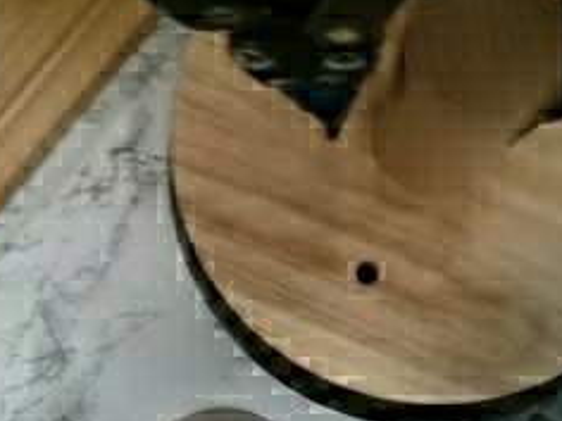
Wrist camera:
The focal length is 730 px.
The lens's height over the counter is 357 mm.
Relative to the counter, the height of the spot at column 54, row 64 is 19 mm.
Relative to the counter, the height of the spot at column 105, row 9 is 19 mm.
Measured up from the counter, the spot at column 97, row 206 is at 0 mm.
